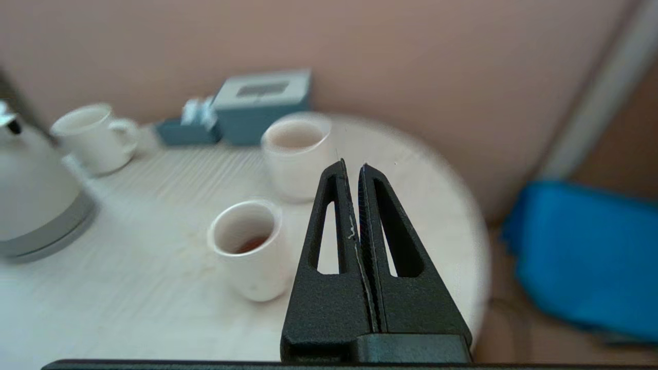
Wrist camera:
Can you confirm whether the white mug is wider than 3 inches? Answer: yes
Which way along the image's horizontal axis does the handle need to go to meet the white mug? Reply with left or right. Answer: right
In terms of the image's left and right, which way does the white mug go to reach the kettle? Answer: left
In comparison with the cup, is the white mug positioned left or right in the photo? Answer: right
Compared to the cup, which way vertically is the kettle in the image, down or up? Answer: down
